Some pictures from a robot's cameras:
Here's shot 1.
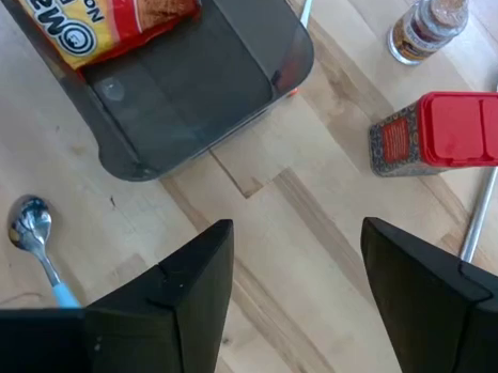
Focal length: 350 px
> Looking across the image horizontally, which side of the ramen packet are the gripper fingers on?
right
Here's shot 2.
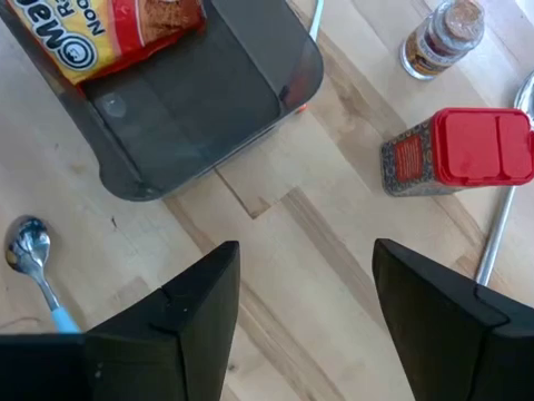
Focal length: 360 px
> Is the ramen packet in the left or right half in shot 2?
left
